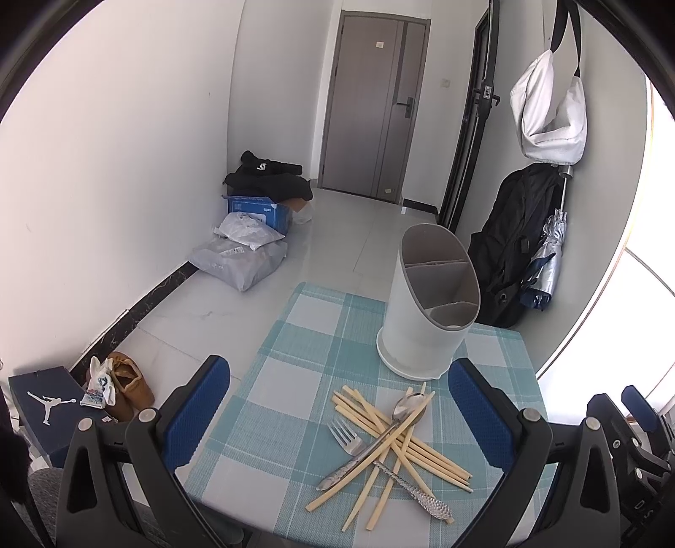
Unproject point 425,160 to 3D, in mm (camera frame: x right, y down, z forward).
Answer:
(832, -1193, 2133)

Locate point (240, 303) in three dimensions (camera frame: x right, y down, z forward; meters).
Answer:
(-0.394, 0.064, 1.014)

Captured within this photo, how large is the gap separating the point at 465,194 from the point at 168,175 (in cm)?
119.1

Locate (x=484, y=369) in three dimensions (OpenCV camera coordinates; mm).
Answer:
(229, 126, 344)

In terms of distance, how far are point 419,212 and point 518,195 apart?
2.011m

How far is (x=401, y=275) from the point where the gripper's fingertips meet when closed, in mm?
162

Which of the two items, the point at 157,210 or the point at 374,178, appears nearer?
the point at 157,210

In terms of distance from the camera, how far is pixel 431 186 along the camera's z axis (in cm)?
225.5

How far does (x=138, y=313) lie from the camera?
2.650 feet

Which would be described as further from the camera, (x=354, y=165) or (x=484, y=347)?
(x=354, y=165)

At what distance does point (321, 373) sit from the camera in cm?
31.7

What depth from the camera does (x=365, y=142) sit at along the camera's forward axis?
7.207 feet

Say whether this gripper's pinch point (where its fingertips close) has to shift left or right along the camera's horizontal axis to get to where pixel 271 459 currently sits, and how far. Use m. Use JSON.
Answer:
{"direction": "left", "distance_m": 0.065}

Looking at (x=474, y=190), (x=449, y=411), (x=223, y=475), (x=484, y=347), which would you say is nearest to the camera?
(x=223, y=475)

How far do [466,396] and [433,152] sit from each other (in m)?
2.514

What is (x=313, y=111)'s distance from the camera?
2006mm

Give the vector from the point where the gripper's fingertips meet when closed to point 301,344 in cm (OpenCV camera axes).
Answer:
(-4.8, 4.3, 21.9)

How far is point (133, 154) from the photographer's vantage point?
59.6 cm

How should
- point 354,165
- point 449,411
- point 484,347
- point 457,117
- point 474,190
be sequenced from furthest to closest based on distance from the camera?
point 354,165
point 457,117
point 474,190
point 484,347
point 449,411

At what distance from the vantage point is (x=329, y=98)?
78.44 inches

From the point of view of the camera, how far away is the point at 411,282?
284mm

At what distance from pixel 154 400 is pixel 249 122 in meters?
1.439

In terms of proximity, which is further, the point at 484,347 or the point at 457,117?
the point at 457,117

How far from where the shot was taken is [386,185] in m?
2.394

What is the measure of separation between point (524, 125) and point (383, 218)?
1704mm

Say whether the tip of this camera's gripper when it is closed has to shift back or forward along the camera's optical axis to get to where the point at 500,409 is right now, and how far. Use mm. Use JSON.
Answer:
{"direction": "back", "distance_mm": 65}

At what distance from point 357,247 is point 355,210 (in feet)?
2.311
